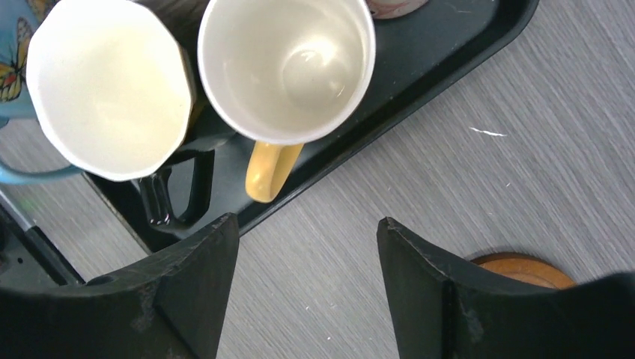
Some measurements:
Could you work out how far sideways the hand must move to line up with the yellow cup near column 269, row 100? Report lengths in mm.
20 millimetres left

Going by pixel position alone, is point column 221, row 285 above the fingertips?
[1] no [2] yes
1

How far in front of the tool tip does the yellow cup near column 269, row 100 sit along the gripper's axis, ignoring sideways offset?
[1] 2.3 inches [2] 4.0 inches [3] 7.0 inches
1

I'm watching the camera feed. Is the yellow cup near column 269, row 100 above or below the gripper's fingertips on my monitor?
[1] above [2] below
1

